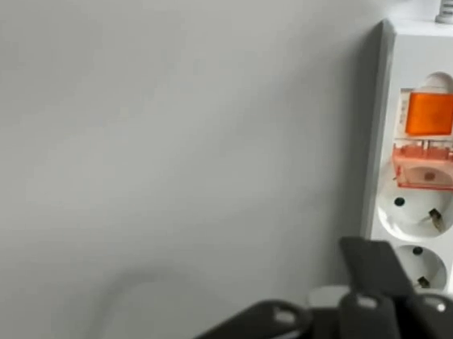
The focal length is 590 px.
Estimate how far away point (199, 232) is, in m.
0.356
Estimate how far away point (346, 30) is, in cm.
29.6
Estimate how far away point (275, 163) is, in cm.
33.1
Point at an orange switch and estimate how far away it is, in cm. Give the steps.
Location: (431, 106)
Edges: (431, 134), (432, 92)
Span in pixels = sqrt((432 - 431)^2 + (134 - 92)^2) = 42 px
Actual span: about 1.9 cm
Distance = focal length * actual span / span in pixels = 590 * 1.9 / 42 = 26.7 cm
